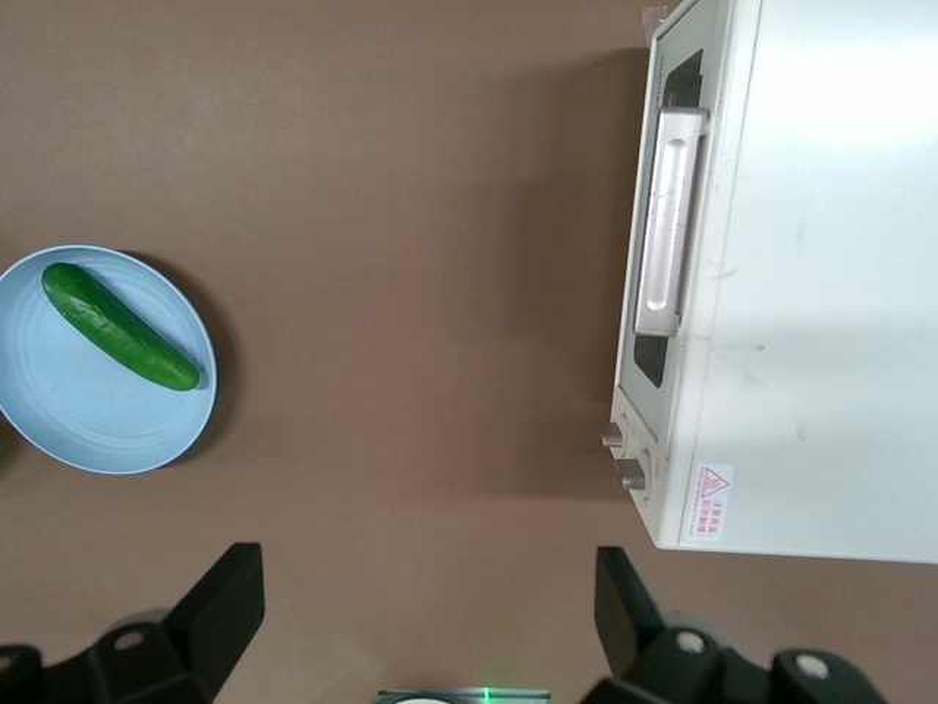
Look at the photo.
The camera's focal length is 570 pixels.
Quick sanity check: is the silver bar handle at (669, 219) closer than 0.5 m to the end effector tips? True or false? True.
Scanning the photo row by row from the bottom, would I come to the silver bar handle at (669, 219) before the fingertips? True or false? False.
